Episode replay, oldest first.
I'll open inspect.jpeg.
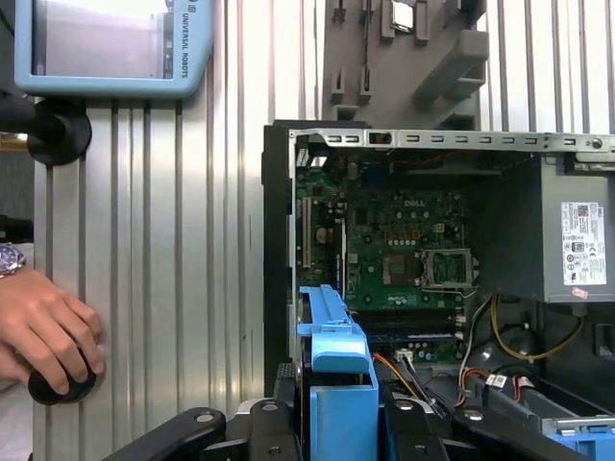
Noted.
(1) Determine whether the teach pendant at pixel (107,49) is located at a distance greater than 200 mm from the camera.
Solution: yes
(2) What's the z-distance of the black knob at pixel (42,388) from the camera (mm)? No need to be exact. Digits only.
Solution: 412
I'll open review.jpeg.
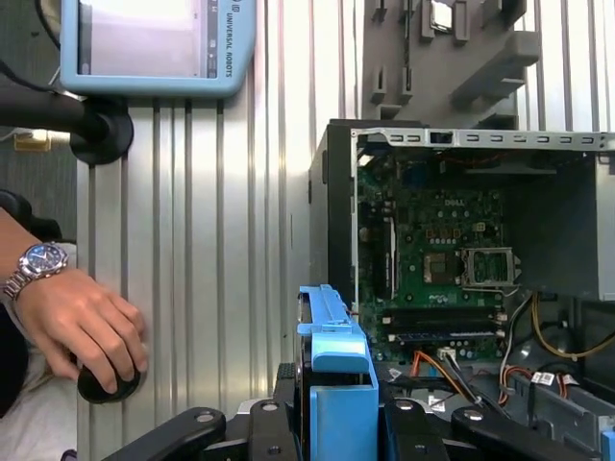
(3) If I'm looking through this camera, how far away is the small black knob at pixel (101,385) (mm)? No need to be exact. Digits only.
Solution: 416
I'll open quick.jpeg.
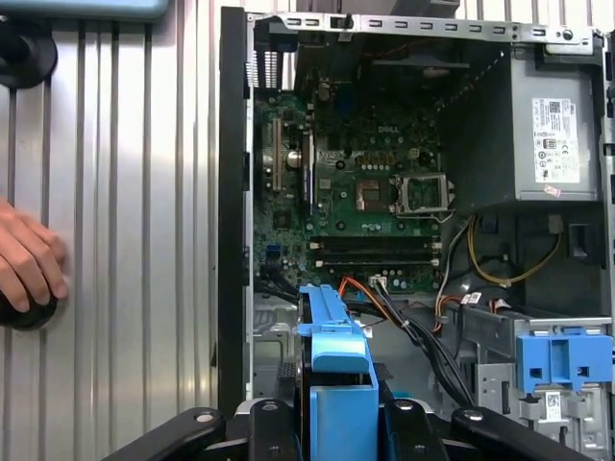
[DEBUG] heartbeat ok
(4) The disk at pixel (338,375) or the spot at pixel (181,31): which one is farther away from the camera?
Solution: spot at pixel (181,31)
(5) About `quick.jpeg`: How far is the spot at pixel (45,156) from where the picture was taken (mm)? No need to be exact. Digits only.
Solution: 460
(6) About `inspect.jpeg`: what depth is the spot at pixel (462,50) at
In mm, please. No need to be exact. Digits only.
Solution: 366
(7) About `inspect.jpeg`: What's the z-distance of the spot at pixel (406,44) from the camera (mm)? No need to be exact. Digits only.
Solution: 504
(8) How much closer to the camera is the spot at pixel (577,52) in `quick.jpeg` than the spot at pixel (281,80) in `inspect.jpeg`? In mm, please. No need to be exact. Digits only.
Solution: 166
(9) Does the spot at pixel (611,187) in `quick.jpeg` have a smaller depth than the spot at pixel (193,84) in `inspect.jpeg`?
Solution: yes
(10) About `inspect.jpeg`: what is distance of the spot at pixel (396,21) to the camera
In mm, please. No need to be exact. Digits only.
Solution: 494
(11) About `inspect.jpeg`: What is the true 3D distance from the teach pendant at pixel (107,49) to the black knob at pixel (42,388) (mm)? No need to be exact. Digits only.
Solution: 397
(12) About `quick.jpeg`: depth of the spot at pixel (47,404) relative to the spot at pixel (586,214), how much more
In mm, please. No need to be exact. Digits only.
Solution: 89
